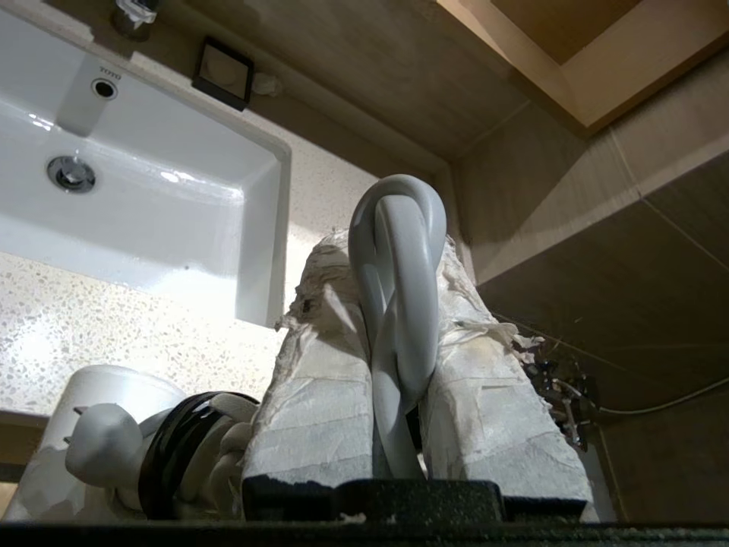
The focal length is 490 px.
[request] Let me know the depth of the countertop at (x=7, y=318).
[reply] The depth is 38.2 centimetres.
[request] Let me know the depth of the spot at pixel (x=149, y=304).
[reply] The depth is 46.8 centimetres.
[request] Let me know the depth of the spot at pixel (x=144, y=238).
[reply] The depth is 66.7 centimetres.
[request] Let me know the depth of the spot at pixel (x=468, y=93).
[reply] The depth is 78.0 centimetres.
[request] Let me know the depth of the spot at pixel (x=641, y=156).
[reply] The depth is 61.1 centimetres.
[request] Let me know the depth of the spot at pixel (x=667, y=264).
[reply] The depth is 71.6 centimetres.
